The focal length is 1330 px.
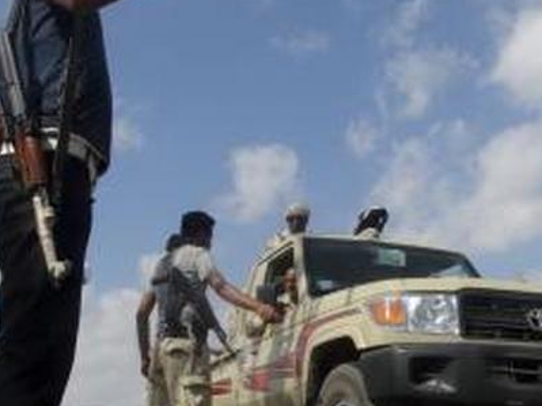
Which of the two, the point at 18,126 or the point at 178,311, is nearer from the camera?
the point at 18,126

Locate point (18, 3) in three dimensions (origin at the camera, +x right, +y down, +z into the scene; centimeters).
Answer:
(-72, -57, 383)

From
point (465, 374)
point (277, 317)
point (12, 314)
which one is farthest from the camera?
point (277, 317)

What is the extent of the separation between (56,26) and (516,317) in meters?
4.72

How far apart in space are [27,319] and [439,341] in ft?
14.4

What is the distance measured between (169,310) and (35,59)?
18.8 feet

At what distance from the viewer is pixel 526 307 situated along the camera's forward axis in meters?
7.85

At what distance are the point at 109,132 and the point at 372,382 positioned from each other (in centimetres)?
402

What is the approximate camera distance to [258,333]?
31.4ft

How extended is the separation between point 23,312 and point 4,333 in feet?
0.23

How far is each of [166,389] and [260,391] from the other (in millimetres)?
703

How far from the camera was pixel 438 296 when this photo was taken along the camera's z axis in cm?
774

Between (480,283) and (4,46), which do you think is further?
(480,283)

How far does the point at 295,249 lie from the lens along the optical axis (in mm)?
9389

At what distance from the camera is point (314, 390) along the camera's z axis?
27.5 feet

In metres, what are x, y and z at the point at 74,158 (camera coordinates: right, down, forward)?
(-0.54, -0.12, 3.64)

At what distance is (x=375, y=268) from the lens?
9459 mm

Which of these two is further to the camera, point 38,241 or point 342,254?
point 342,254

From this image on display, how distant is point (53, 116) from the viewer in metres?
3.66

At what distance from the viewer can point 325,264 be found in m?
9.33

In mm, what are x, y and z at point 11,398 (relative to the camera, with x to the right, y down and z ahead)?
(-667, 503, 3463)

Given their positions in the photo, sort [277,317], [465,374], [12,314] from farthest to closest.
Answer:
[277,317] > [465,374] > [12,314]

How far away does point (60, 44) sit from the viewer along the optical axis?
146 inches
